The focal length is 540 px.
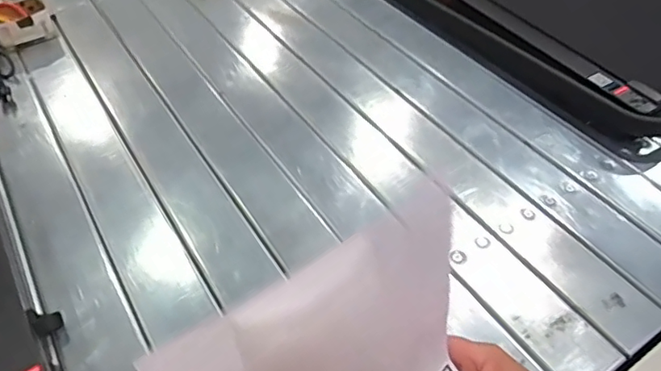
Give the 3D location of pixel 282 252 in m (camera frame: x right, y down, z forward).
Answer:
(-0.073, 0.097, 0.815)

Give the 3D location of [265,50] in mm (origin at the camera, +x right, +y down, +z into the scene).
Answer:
(-155, -317, 1234)

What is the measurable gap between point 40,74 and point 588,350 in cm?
111.7

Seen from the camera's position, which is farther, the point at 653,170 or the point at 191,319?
the point at 653,170

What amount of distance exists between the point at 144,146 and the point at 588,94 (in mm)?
822

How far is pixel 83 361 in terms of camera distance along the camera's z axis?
27.03 inches

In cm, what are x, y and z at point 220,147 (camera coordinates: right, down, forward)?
(-20.0, -7.1, 96.4)

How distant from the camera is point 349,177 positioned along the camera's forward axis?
3.006 feet

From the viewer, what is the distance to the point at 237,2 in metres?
1.377

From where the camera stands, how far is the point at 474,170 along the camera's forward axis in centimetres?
95.8

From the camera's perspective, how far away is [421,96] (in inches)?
44.47

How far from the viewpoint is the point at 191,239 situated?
32.55 inches

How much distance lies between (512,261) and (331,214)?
0.283 m

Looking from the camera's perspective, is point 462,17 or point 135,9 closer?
point 462,17

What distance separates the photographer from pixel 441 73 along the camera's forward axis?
1.145 meters

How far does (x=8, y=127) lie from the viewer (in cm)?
99.7

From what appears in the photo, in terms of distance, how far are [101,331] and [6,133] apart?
49.4cm

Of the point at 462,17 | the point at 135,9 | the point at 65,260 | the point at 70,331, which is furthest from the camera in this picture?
the point at 135,9

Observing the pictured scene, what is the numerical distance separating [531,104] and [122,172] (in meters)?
0.783

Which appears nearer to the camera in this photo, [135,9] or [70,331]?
[70,331]

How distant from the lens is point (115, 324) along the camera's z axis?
72.4 cm

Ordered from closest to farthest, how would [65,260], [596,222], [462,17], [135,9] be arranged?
[65,260]
[596,222]
[462,17]
[135,9]

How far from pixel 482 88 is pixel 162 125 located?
0.642 metres
